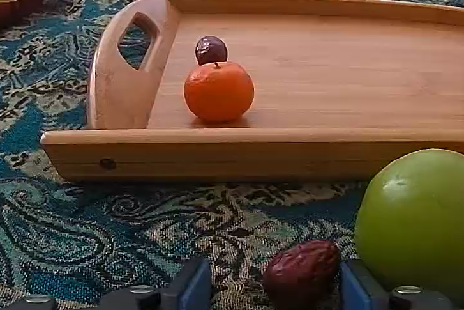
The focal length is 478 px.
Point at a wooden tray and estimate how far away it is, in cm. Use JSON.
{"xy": [345, 160], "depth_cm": 21.6}
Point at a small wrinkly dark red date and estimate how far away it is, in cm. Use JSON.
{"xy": [301, 274], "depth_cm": 15.4}
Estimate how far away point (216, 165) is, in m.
0.212
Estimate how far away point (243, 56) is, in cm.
33.5
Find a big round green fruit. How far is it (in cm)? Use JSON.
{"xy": [436, 227], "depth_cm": 14.0}
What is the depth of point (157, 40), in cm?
33.2
